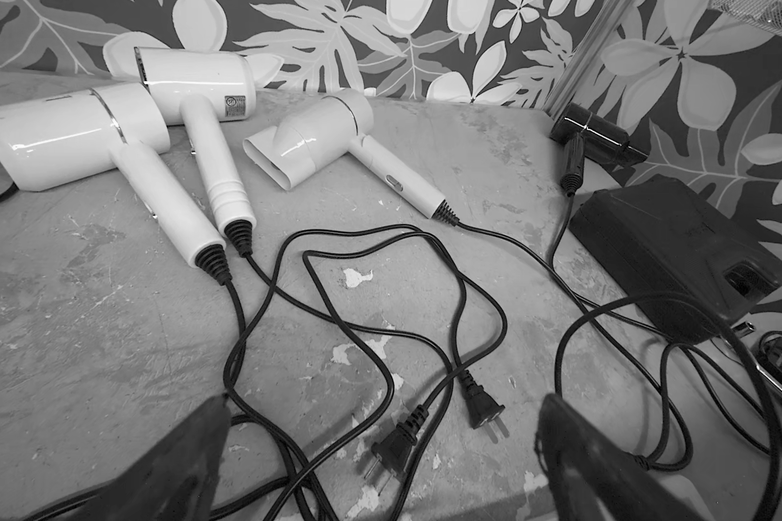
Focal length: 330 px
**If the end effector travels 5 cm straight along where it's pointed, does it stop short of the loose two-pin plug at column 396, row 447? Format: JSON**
{"answer": true}

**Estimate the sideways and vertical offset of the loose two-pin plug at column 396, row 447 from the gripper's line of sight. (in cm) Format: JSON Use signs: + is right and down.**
{"right_cm": 0.7, "down_cm": 13.7}

